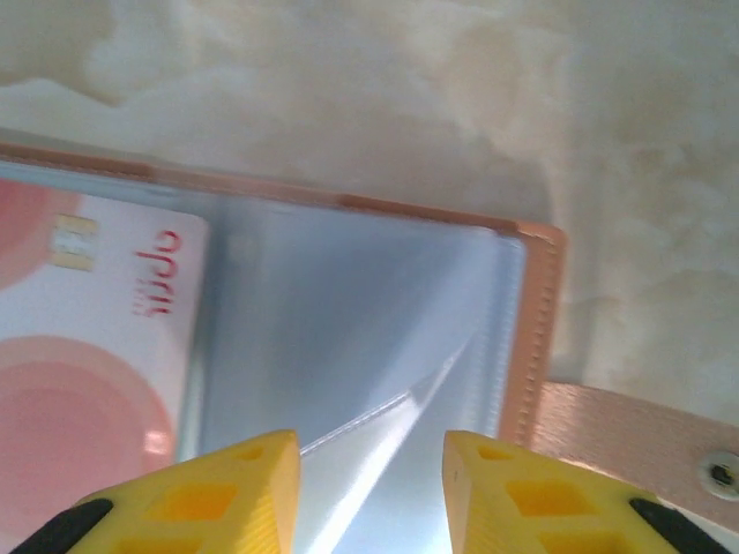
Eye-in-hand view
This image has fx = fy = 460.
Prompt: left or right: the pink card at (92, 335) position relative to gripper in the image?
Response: left

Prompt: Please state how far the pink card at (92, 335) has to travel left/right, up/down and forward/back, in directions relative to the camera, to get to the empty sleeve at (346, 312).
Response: 5.5 centimeters to the right; 0.5 centimeters up; 0.8 centimeters forward

